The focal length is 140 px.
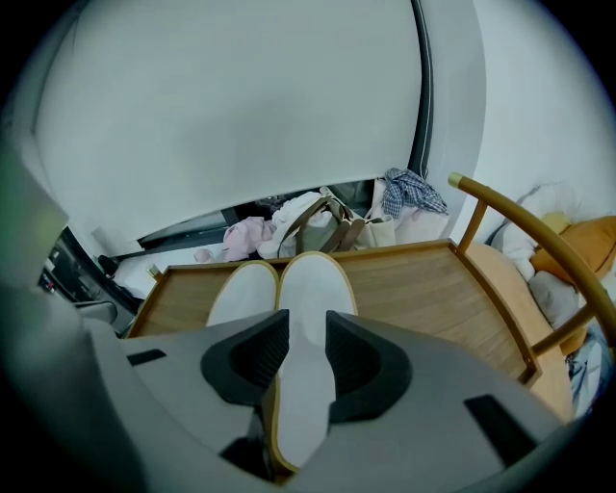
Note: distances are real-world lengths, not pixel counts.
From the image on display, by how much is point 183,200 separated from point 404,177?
0.922 m

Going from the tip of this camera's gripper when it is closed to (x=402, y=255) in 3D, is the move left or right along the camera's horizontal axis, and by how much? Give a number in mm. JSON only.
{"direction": "right", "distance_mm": 175}

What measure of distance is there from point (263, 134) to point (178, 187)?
0.429 meters

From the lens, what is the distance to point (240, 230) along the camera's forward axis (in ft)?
2.008

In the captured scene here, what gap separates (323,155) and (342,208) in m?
0.227

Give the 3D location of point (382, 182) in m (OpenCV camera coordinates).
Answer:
(0.323, -0.262, 0.562)

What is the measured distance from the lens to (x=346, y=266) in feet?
0.773

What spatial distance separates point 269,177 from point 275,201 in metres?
0.359

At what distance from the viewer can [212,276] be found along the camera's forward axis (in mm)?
251

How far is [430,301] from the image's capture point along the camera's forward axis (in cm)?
16.3

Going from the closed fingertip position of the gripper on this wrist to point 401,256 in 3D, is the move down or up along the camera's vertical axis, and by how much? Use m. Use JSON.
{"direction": "up", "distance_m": 0.029}

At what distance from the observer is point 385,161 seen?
53.5 cm

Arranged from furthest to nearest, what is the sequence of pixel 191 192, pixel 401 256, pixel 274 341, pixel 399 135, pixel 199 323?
pixel 191 192 → pixel 399 135 → pixel 401 256 → pixel 199 323 → pixel 274 341

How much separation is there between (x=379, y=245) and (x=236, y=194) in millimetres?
581

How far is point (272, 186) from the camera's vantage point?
1.851 feet

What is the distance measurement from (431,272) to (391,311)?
106 millimetres

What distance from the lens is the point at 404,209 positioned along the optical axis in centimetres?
47.6

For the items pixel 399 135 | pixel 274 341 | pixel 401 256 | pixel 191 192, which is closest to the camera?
pixel 274 341

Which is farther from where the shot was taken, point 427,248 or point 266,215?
point 266,215

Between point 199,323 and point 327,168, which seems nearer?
point 199,323

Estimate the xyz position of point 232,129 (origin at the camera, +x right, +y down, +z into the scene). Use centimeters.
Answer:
(-25.8, -39.0, 39.2)

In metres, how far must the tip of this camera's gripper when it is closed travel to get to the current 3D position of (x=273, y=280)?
0.119

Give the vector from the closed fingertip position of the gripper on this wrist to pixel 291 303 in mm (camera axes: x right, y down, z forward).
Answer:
(-13, 20, 60)

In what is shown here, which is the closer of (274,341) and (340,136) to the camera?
(274,341)

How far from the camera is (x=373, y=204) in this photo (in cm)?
63.0

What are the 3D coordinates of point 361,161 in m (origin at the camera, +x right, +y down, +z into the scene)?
(0.219, -0.334, 0.530)

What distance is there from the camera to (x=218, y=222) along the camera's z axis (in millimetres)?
878
